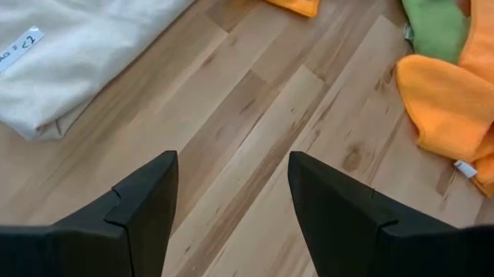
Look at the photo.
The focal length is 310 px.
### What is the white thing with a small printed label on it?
It looks like a piece of folded white fabric.

### Robot, how far forward along the approach axis is the spot at (x=66, y=27) from your fingertips (centimeters)? Just the number.
19.9

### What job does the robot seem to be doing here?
Probably handling or sorting cloth items.

### how far is the spot at (x=66, y=27) off the gripper centerline, left or right (centimeters)? Just the number. Positive means right.
-14.5

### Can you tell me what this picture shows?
Two black gripper fingers reach over a wood-patterned surface with white fabric at the upper left and orange and green cloth items along the top and right.

